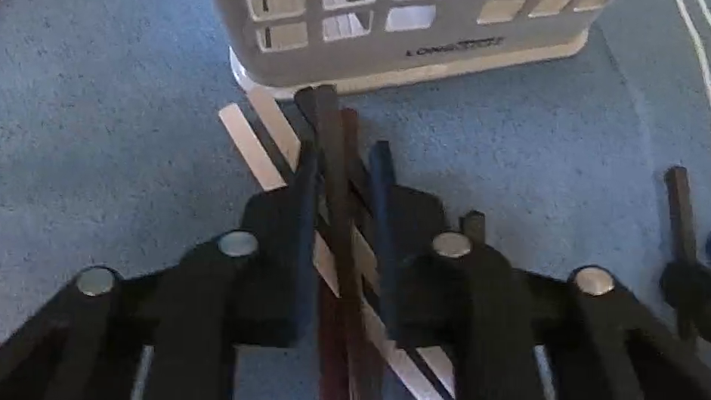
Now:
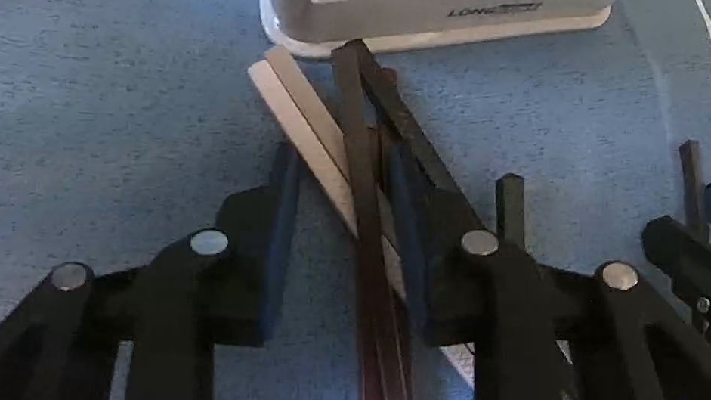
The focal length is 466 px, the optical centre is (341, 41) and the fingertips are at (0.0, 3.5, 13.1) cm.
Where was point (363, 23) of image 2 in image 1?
[321, 68]
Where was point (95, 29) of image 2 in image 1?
[80, 78]
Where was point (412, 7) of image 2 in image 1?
[365, 50]
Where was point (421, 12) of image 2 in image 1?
[376, 54]
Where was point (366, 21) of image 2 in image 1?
[323, 66]
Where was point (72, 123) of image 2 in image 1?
[58, 164]
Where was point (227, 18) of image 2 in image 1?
[200, 65]
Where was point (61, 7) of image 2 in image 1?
[49, 59]
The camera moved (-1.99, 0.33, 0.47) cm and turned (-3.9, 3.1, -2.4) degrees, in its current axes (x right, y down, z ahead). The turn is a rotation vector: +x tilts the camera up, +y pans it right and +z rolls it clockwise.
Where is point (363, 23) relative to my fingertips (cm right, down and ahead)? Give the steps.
In image 1: (321, 68)
Lens distortion: small
Corrected for the turn = (321, 68) rotated by (3.9, -3.1, 2.4) degrees = (295, 35)
Shift in x = 295 − 363 = -68 px
Pixels from centre = 295 − 341 = -46 px
Depth = (focal length × move right − pixels from centre × move ahead) ÷ shift = (466 × (-1.99) − (-46) × 0.47) ÷ (-68) = (-927.34 − (-21.62)) ÷ (-68) = -905.72 ÷ (-68) = 13.3 cm
Right of the camera = (x − centre x) × depth ÷ focal length = (363 − 341) × 13.3 ÷ 466 = 0.6 cm
Down from the camera = (y − centre y) × depth ÷ focal length = (23 − 41) × 13.3 ÷ 466 = -0.5 cm
From the fingertips = (right, down, depth) − fingertips = (0.6, -0.5, 13.3) − (0.0, 3.5, 13.1) = (0.6, -4.0, 0.2) cm
Between the fingers? no
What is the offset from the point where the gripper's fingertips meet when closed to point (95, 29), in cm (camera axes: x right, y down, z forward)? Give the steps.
In image 1: (80, 78)
Lens distortion: too large to triangulate
Depth by eye ≈ 13.0 cm
Right of the camera ≈ -7.6 cm
Down from the camera ≈ -0.4 cm
From the fingertips = (right, down, depth) − fingertips = (-7.6, -0.4, 13.0) − (0.0, 3.5, 13.1) = (-7.6, -3.9, -0.1) cm
Between the fingers? no
